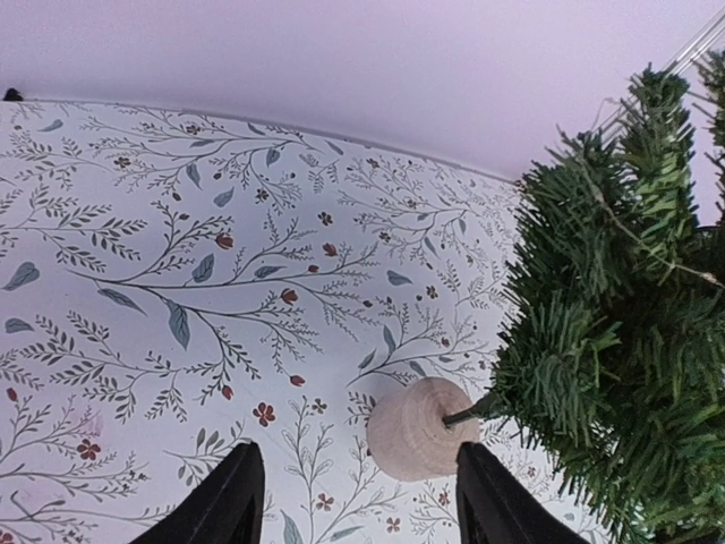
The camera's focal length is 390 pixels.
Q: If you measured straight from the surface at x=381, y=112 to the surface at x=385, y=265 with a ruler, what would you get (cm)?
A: 23.8
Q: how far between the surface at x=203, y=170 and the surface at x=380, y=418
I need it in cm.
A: 27.9
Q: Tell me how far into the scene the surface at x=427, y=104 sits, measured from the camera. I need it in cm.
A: 52.2
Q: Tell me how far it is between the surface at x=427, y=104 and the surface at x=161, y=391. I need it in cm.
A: 49.2
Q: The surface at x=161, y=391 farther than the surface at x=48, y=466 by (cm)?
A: 6.8
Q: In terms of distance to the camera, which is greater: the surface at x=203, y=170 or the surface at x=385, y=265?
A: surface at x=385, y=265
